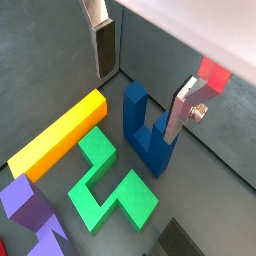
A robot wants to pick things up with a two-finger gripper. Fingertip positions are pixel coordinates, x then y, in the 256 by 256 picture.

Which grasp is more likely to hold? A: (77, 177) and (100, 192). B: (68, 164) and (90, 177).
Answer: A

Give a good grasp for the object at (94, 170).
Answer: [[75, 223], [99, 195]]

